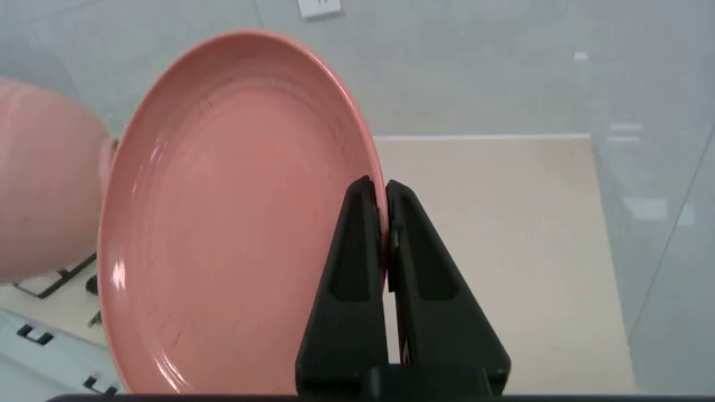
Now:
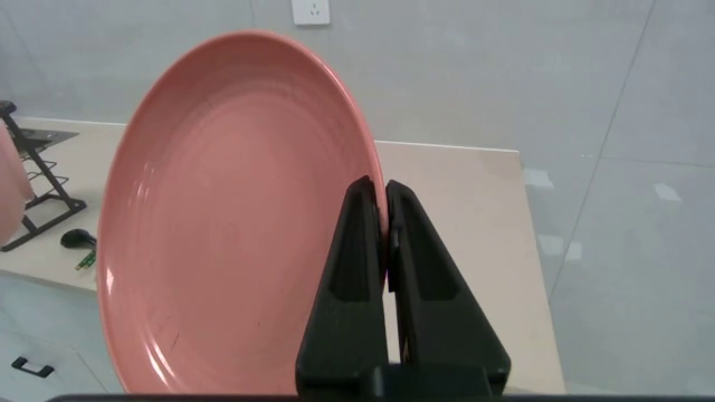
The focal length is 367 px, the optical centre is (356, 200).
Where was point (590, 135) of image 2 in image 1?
[697, 102]
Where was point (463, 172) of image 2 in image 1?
[513, 172]
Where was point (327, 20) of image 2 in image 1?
[338, 7]
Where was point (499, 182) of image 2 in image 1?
[562, 183]
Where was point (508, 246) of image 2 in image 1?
[574, 282]
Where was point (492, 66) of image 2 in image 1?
[544, 29]
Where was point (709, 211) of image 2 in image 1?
out of view
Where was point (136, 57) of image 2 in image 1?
[157, 75]
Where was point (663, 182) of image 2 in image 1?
out of view
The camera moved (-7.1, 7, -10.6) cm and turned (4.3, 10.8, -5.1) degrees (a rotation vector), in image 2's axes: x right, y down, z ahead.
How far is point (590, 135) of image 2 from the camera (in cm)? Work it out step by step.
In image 1: (697, 102)
Lens distortion: small
Without the rotation = (697, 102) rotated by (-4.3, -10.8, 5.1) degrees = (588, 165)
Disparity in y = 165 - 135 = 30 px
Pixels from centre = 165 - 200 = -35 px
Depth = (focal length * move down - pixels from centre * move ahead) / disparity = (367 * 7 - (-35) * (-10.6)) / 30 = (2569 - 371) / 30 = 2198 / 30 = 73.3 cm
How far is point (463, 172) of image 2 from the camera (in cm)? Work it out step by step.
In image 1: (513, 172)
Lens distortion: small
Without the rotation = (513, 172) rotated by (-4.3, -10.8, 5.1) degrees = (437, 211)
Disparity in y = 211 - 172 = 39 px
Pixels from centre = 211 - 200 = 11 px
Depth = (focal length * move down - pixels from centre * move ahead) / disparity = (367 * 7 - 11 * (-10.6)) / 39 = (2569 - (-116.6)) / 39 = 2685.6 / 39 = 68.9 cm
